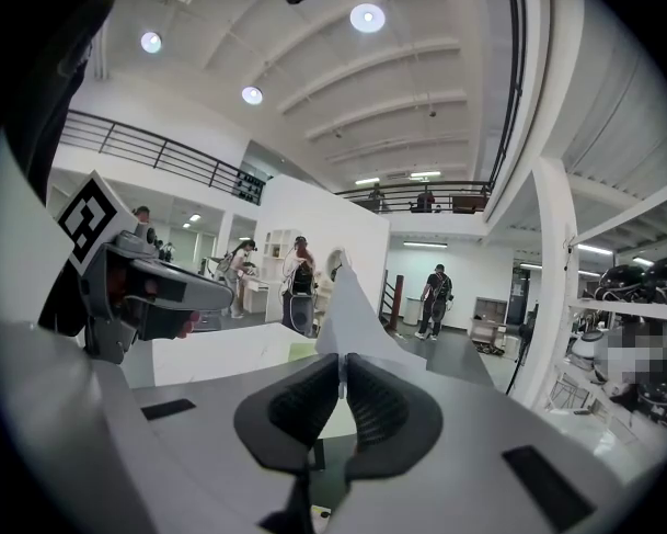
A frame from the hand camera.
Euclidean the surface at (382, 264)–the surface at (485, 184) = 337 centimetres
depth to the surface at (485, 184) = 277 centimetres
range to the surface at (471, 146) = 364 centimetres
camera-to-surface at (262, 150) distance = 508 centimetres
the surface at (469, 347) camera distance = 275 centimetres
